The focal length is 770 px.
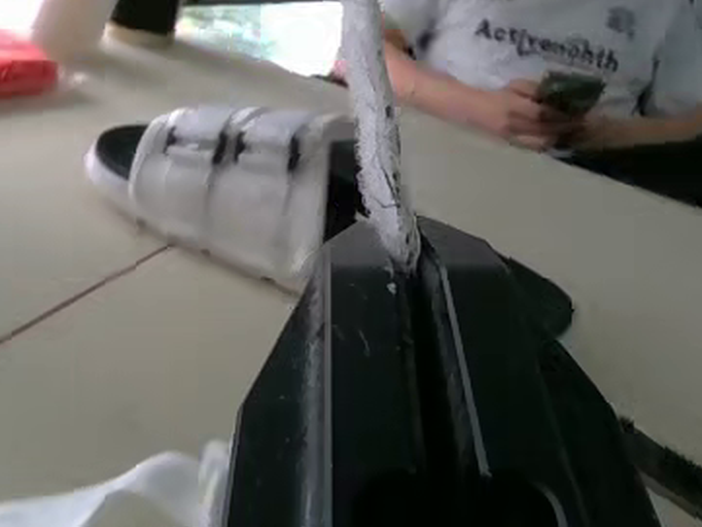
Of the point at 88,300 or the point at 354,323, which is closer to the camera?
the point at 354,323

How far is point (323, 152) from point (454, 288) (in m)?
0.244

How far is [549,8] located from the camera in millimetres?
1140

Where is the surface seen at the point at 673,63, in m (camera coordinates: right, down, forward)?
(0.498, -0.309, 1.167)

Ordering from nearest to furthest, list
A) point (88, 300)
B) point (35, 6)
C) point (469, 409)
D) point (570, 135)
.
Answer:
point (469, 409), point (88, 300), point (35, 6), point (570, 135)

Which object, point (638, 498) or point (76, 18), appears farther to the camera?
point (76, 18)

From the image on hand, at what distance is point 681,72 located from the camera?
1.170 m

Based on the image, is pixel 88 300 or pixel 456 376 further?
pixel 88 300

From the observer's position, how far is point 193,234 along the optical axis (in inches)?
12.51

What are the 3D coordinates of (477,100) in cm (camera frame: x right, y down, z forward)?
(17.1, -22.1, 102.7)

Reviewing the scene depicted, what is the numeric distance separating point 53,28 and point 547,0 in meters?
0.848

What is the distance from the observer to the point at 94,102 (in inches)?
19.71

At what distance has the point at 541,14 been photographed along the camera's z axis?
1.140m

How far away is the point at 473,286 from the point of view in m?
0.072

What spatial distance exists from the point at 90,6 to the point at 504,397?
0.535 metres

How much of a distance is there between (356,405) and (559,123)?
0.985 m

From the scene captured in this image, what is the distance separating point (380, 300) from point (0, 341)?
232 millimetres

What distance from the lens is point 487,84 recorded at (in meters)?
1.163

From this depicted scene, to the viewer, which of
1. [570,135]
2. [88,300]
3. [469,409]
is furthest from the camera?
[570,135]

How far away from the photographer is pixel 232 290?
32.6cm

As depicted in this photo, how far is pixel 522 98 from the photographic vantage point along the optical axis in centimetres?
99.6

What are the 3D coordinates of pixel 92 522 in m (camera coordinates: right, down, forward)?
(-0.063, 0.062, 0.190)
